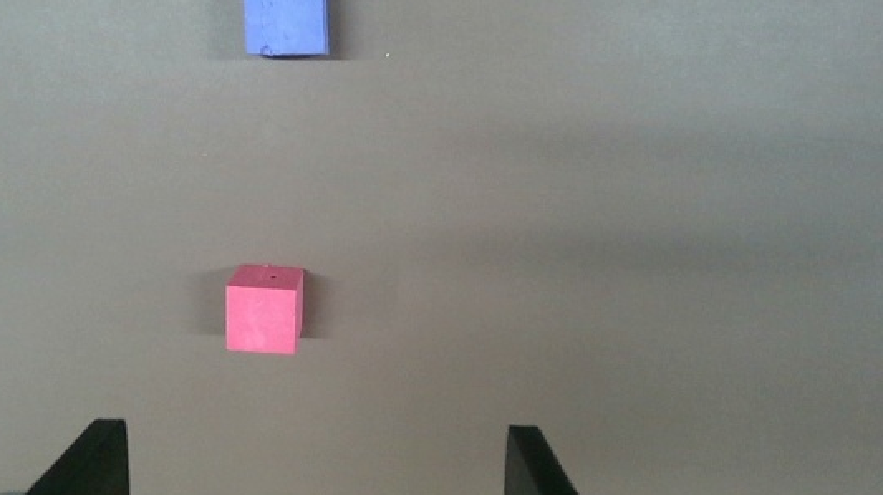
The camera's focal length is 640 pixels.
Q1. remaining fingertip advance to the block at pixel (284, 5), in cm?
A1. 34.4 centimeters

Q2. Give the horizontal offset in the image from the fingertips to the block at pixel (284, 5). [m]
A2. 0.047 meters to the left

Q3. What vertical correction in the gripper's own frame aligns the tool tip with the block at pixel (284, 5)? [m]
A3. 0.196 meters up

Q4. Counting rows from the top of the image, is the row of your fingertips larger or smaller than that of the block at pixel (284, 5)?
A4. larger

